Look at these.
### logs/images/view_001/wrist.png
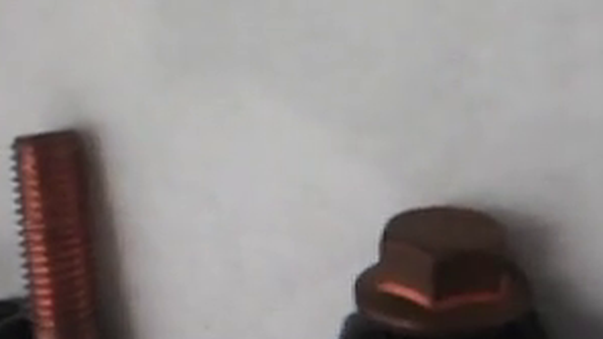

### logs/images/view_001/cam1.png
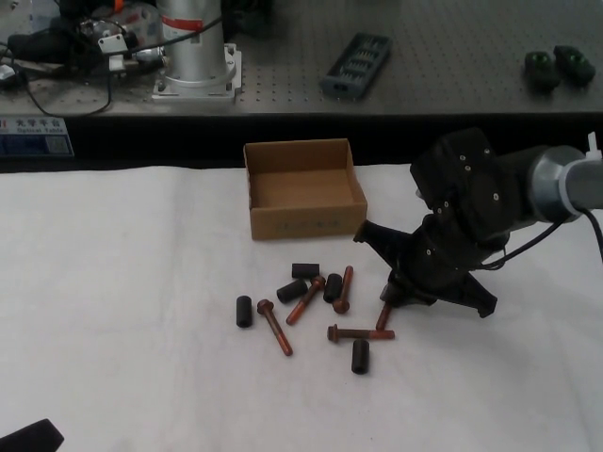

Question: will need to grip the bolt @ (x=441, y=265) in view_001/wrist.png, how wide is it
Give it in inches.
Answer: 0.7 in

